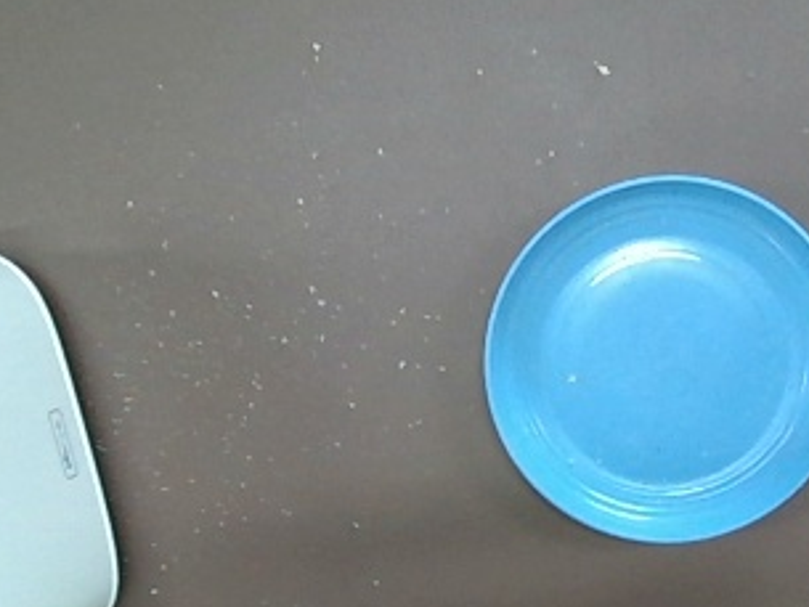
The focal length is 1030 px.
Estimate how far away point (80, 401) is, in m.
0.582
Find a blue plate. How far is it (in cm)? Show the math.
Pixel: (672, 345)
Endpoints: (669, 178), (669, 542)
Span in the image = 542 − 178 = 364 px
True span ≈ 19.5 cm
Depth = focal length × true span ÷ span in the image = 1030 × 19.5 ÷ 364 = 55.2 cm
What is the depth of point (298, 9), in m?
0.549
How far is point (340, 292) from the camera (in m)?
0.572
